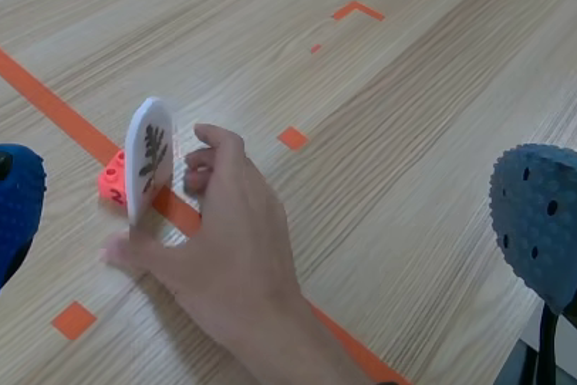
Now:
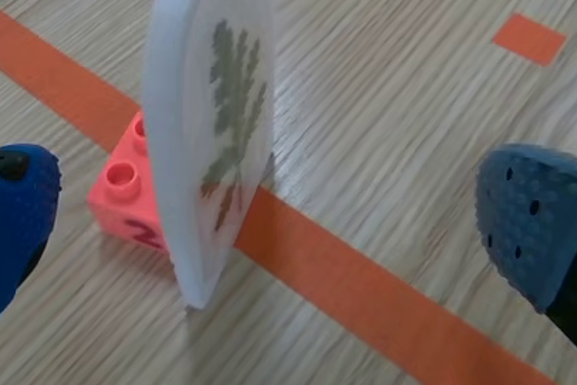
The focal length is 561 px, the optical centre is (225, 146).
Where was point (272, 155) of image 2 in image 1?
[172, 174]
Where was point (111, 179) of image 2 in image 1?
[107, 173]
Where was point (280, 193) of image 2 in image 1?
[172, 189]
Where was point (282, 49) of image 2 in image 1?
[185, 130]
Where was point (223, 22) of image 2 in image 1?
[150, 124]
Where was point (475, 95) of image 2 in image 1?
[262, 159]
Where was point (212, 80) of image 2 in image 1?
[146, 141]
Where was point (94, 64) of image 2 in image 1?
[101, 128]
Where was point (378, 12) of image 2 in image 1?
[232, 119]
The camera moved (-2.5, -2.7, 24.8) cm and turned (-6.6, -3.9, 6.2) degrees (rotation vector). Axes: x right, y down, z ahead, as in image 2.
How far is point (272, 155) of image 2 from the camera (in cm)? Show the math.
Same point in image 1: (172, 174)
Lens distortion: small
Corrected for the turn = (172, 174) rotated by (6.6, 3.9, -6.2) degrees = (210, 113)
Parallax in x = 210 - 272 = -62 px
Pixels from centre = 210 - 225 = -15 px
Depth = (focal length · move right - pixels from centre · move ahead) / parallax = (561 · (-2.5) - (-15) · 24.8) / (-62) = (-1402.5 - (-372)) / (-62) = -1030.5 / (-62) = 16.6 cm
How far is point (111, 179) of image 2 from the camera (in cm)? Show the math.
Same point in image 1: (107, 173)
Lens distortion: small
Corrected for the turn = (107, 173) rotated by (6.6, 3.9, -6.2) degrees = (146, 119)
Parallax in y = 119 - 179 = -60 px
Pixels from centre = 119 - 146 = -27 px
Depth = (focal length · move down - pixels from centre · move ahead) / parallax = (561 · (-2.7) - (-27) · 24.8) / (-60) = (-1514.7 - (-669.6)) / (-60) = -845.1 / (-60) = 14.1 cm
